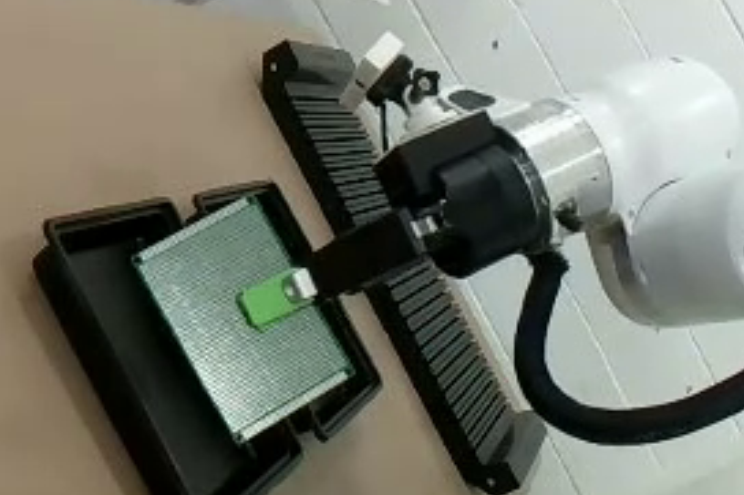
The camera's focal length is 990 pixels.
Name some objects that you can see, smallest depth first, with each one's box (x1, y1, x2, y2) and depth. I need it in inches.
1. black plastic tray: [194, 180, 383, 440], 28.6 in
2. black slotted rack: [263, 41, 544, 495], 37.2 in

